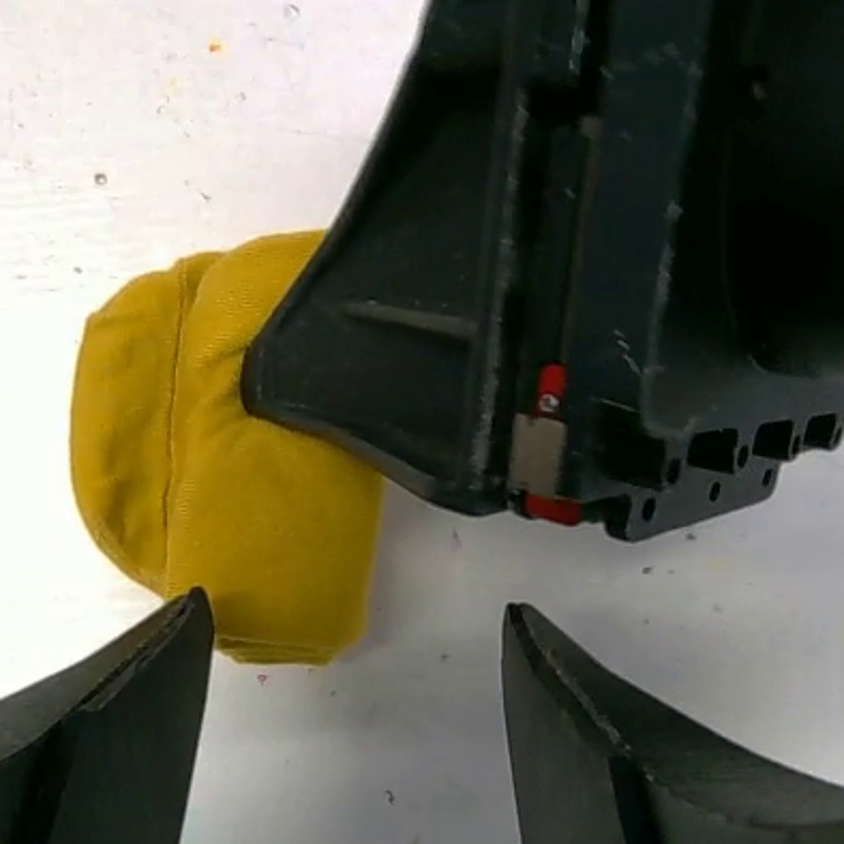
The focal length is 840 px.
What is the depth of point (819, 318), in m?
0.090
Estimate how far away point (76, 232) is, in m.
0.199
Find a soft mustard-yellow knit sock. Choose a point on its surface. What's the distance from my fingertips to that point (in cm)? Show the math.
Where the fingertips would meet: at (355, 619), depth ≈ 14.9 cm
Soft mustard-yellow knit sock: at (204, 493), depth ≈ 17.0 cm
Ahead = object depth - fingertip depth = 17.0 - 14.9 = 2.1 cm
Right of the fingertips ≈ -3.2 cm
Down from the fingertips ≈ -2.3 cm
Total distance = √(ahead² + right² + down²) = √(2.1² + (-3.2)² + (-2.3)²) = 4.5 cm
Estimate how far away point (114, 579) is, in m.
0.199
